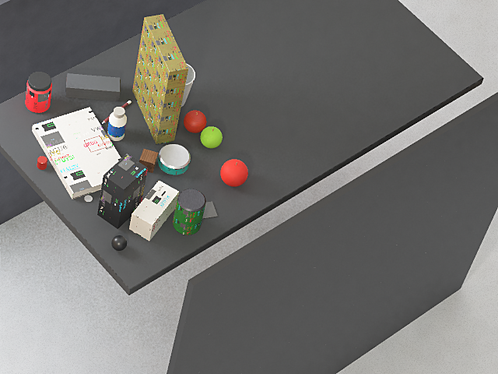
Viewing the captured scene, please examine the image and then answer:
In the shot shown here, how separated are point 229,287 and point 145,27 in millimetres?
775

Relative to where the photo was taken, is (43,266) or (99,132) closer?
(99,132)

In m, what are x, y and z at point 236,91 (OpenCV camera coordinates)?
(-0.036, -0.267, 4.686)

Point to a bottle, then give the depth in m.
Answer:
(117, 124), 4.453 m

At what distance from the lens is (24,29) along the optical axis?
4644 mm

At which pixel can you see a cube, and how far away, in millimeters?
(149, 159), 4434 millimeters

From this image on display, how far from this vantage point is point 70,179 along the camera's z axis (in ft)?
14.338

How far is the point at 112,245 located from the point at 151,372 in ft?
2.981

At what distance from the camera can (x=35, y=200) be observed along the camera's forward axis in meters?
5.363

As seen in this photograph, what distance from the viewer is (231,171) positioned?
4426 mm

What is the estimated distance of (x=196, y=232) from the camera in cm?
436.2

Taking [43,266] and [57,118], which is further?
[43,266]

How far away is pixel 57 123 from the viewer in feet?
14.694

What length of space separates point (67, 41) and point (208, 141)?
608 millimetres

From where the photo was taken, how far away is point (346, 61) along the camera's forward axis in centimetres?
482.7

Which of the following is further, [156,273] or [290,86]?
[290,86]

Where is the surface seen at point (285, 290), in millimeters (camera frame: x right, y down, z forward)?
(96, 269, 4359)

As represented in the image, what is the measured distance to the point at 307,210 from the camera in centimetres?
411.0

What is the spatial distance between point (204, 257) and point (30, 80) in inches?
44.72
